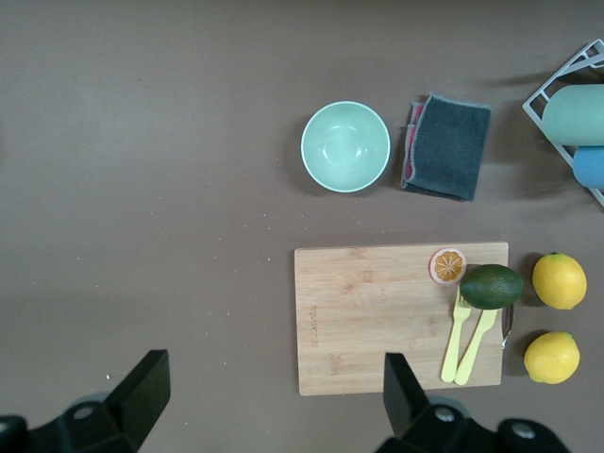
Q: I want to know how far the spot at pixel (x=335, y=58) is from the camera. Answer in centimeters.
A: Depth: 52.3 cm.
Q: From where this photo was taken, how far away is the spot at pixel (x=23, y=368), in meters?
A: 0.573 m from the camera.
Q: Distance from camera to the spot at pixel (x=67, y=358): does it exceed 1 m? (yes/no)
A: no
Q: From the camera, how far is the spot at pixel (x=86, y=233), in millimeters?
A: I'd estimate 547 mm.
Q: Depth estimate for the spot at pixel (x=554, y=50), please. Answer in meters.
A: 0.530 m from the camera.
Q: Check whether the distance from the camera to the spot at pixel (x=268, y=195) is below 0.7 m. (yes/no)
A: yes
